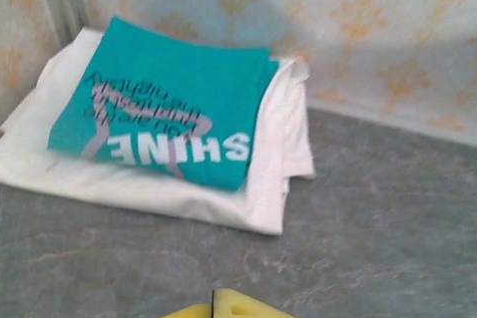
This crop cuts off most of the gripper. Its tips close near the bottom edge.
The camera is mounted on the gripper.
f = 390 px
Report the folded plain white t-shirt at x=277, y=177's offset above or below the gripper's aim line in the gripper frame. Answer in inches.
Down: 4.1 inches

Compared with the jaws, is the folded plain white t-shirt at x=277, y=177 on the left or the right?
Right

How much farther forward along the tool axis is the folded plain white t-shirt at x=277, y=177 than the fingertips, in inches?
Approx. 10.8 inches

